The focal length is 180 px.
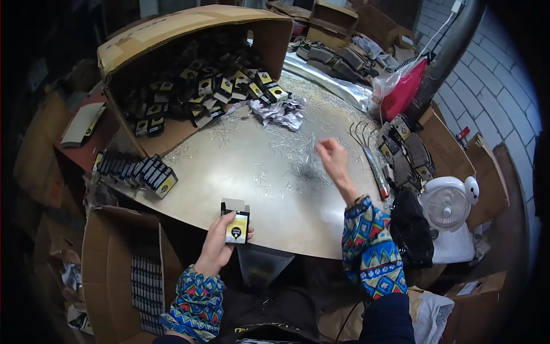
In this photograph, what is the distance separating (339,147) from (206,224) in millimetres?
368

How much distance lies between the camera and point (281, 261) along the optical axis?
41.7 centimetres

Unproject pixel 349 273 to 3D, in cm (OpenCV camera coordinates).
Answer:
(17.0, 22.8, 34.7)

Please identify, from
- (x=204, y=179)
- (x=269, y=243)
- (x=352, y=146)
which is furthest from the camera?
(x=352, y=146)

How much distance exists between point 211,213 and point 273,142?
0.283 metres

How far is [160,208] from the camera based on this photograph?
0.385 m

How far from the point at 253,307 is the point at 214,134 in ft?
1.939

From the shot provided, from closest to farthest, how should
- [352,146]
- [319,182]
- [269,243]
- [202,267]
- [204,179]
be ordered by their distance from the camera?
[202,267] → [269,243] → [204,179] → [319,182] → [352,146]

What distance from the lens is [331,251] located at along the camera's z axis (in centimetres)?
41.8

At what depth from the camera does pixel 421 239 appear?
38.6 centimetres

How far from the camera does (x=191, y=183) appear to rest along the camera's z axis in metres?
0.431

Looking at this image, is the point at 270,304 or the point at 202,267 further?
the point at 270,304

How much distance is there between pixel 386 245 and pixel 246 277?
36.7cm

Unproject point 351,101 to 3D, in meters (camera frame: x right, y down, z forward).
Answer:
(0.353, -0.357, 0.728)

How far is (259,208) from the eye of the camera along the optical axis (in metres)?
0.441

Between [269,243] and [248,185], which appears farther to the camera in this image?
[248,185]

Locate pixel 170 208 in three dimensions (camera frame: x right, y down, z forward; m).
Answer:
(-0.274, 0.082, 0.390)

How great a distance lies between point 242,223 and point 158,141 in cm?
36.9

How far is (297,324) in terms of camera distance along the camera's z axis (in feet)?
1.357

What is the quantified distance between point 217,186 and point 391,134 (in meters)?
0.654

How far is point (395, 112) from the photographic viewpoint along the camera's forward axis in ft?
1.917

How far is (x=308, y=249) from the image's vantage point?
0.412m

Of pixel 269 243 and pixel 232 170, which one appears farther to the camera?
pixel 232 170
